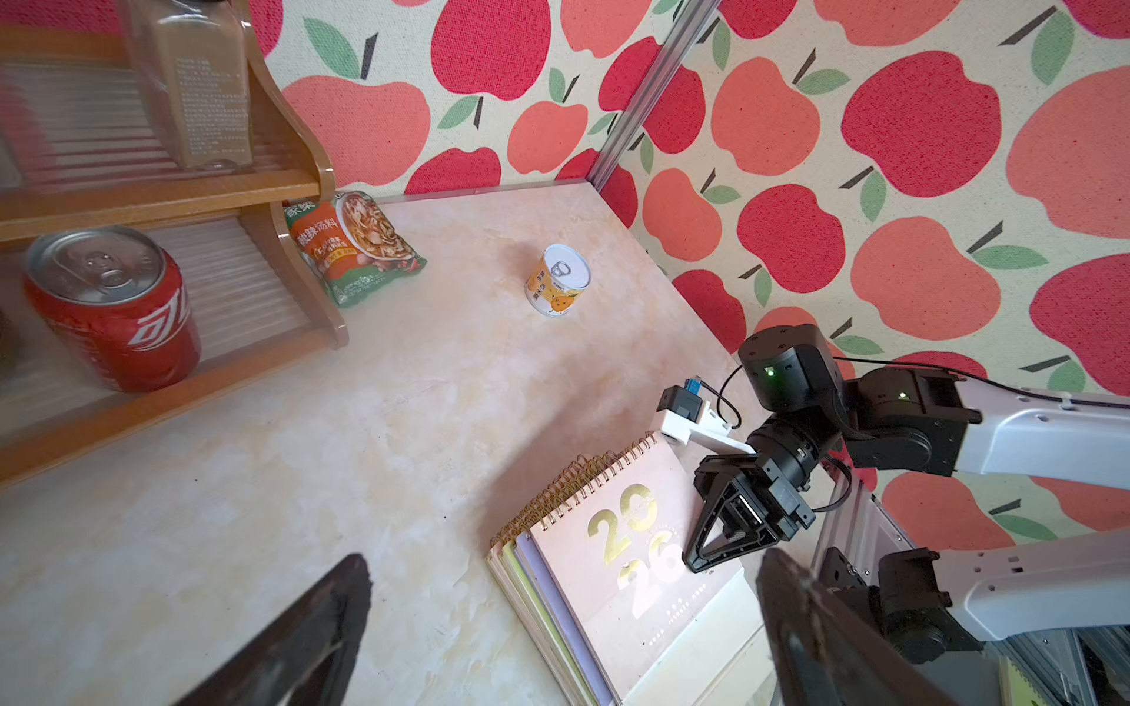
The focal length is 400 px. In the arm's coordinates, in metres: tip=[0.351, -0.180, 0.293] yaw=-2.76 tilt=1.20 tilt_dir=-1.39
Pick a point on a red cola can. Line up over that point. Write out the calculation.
Red cola can: pixel (117, 305)
Where the gripper would land: (382, 649)
Offset right in the image ≈ -0.196 m
Offset up in the image ≈ 0.137 m
Image right, in the arm's axes = (cos(yaw), sin(yaw)) = (cos(-2.76), sin(-2.76)) = (-0.928, -0.372)
Image up, in the arm's axes = (-sin(yaw), cos(yaw)) = (0.372, -0.928)
Move = offset right · image right + offset up · image up = -0.196 · (-0.928, -0.372) + 0.137 · (0.372, -0.928) = (0.233, -0.054) m
New position = tip + move = (0.351, -0.180) + (0.233, -0.054) = (0.584, -0.234) m
Distance to move = √(0.233² + (-0.054)²) = 0.239 m
Lined up to begin with (within 0.02 m)? 0.239 ≥ 0.02, so no
